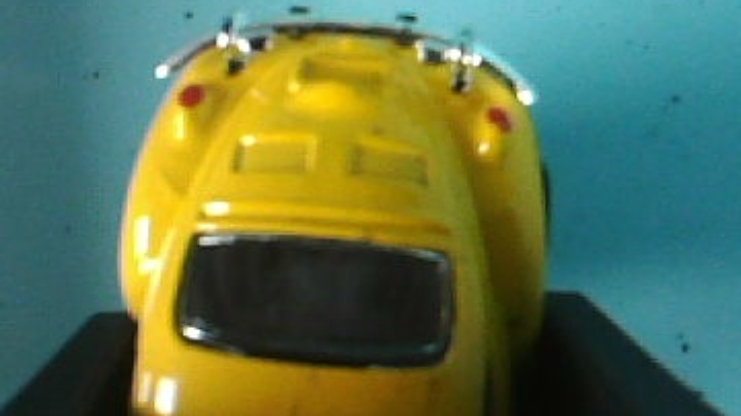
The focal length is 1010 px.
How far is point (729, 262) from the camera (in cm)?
14.5
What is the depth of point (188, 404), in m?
0.09
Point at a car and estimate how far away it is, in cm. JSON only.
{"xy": [332, 227], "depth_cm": 9.5}
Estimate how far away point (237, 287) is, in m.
0.09
